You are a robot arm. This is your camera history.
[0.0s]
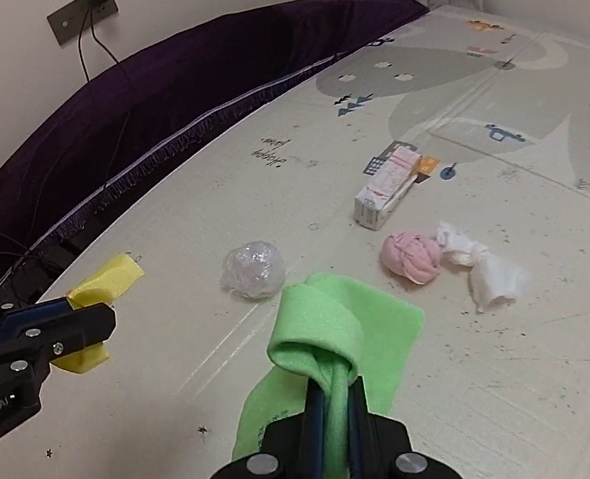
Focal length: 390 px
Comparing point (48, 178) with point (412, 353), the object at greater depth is point (48, 178).
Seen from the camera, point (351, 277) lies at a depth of 47.6 cm.
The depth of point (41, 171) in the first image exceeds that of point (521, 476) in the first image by 35.6 cm.
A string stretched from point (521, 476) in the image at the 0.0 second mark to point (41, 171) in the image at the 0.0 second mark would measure 87.0 cm.
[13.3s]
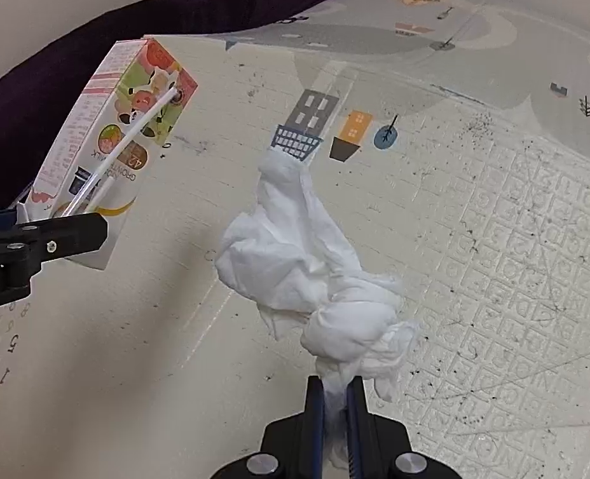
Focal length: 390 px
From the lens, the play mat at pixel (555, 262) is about 32.2 cm away.
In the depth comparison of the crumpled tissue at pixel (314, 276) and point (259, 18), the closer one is the crumpled tissue at pixel (314, 276).
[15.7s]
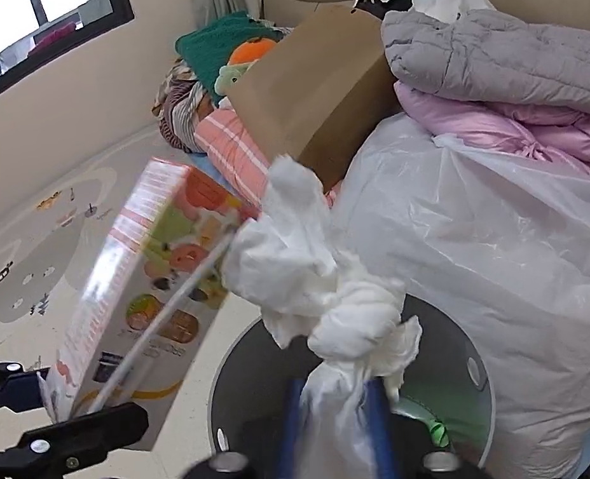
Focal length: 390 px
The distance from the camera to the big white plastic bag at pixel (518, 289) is 32.3 cm.
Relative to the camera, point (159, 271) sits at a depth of 13.4 cm.
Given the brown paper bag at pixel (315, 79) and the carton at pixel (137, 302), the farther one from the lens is the brown paper bag.
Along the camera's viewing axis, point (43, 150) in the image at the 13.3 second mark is 54.7 cm out.
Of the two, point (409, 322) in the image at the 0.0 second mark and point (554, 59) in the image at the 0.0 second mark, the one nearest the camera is point (409, 322) in the image at the 0.0 second mark.
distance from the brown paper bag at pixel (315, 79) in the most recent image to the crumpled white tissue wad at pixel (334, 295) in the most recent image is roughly 58.1 cm
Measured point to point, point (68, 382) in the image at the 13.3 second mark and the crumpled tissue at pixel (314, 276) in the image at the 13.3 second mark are 32.1 cm apart.
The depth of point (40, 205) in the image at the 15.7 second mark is 130.5 cm.
